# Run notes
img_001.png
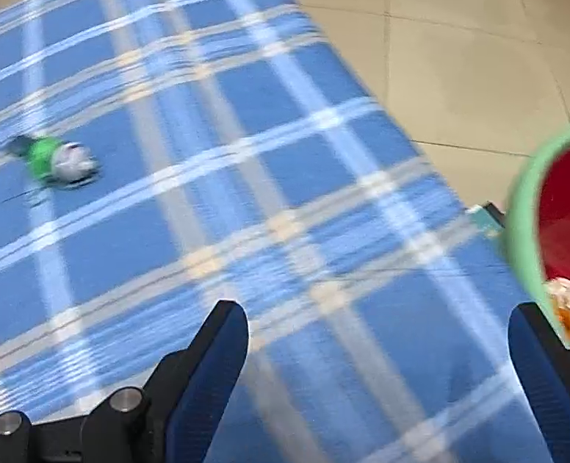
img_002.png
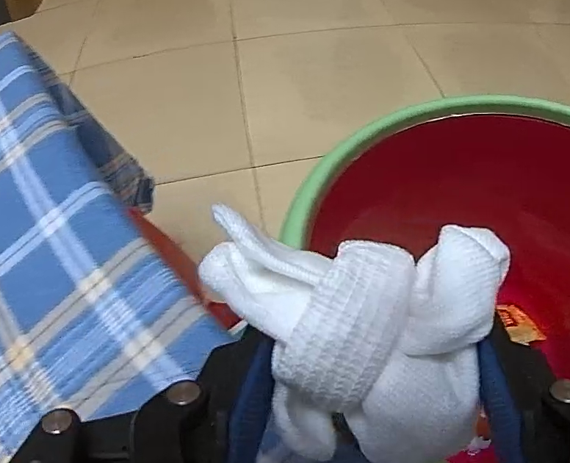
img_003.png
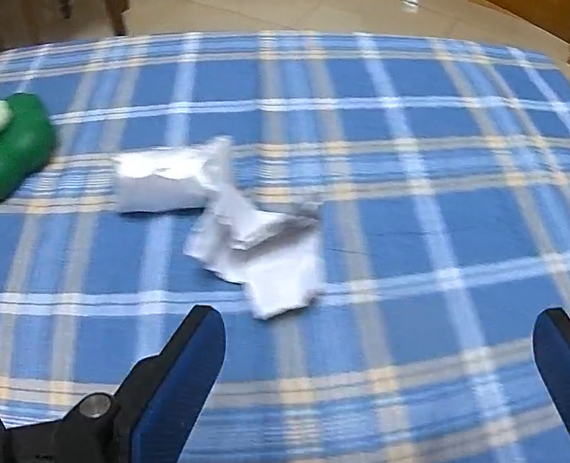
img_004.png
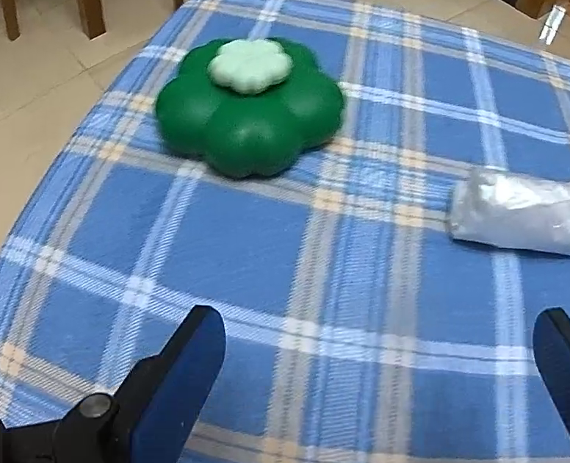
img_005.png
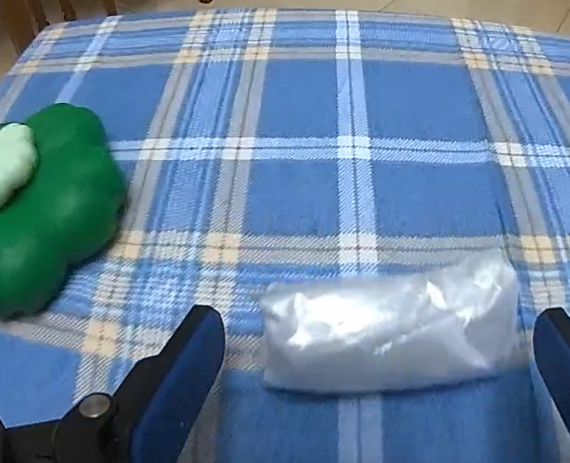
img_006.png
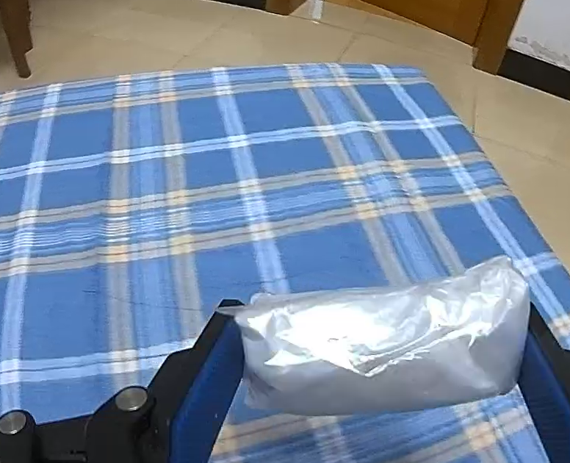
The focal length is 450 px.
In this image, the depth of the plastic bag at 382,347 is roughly 3.6 inches.
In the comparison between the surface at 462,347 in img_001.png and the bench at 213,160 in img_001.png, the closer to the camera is the surface at 462,347 in img_001.png.
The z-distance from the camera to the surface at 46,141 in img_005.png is 6.2 inches.
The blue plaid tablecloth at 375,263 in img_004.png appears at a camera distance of 7.4 inches.
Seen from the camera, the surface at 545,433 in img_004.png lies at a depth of 5.6 inches.
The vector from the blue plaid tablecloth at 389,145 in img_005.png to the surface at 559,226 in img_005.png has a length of 3.0 inches.
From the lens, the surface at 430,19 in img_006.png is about 67.8 inches away.
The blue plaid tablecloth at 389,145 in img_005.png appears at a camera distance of 7.0 inches.
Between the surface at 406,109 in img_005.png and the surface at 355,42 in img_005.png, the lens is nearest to the surface at 406,109 in img_005.png.
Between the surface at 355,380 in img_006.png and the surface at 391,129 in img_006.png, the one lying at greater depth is the surface at 391,129 in img_006.png.
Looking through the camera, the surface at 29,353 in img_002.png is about 6.5 inches away.
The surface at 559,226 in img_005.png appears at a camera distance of 5.8 inches.
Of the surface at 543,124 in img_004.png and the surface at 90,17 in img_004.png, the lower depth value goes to the surface at 543,124 in img_004.png.
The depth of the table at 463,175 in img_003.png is 10.4 inches.
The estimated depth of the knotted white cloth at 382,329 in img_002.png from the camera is 3.6 inches.
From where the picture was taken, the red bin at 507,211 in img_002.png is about 12.9 inches away.
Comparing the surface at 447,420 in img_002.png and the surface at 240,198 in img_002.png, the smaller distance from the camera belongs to the surface at 447,420 in img_002.png.
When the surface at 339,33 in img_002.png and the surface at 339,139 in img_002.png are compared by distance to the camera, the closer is the surface at 339,139 in img_002.png.
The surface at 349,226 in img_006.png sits 10.6 inches from the camera.
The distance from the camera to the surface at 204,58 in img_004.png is 8.6 inches.
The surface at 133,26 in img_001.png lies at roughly 10.7 inches from the camera.
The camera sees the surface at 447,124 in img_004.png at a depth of 9.4 inches.
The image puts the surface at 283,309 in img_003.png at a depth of 8.0 inches.
